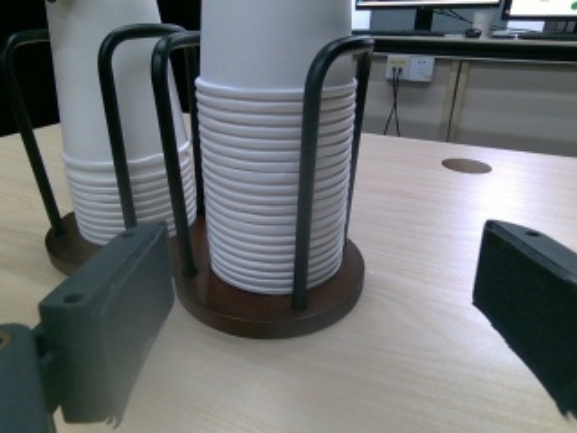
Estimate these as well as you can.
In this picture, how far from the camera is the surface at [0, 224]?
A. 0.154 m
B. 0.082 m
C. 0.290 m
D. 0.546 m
C.
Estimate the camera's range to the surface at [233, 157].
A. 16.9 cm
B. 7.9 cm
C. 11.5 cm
A.
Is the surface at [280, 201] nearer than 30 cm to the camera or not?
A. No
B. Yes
B.
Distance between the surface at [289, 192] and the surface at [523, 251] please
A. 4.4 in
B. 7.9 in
A.
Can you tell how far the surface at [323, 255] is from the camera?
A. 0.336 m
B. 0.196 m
B.
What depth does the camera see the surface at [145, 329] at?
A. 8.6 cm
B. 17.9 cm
A.
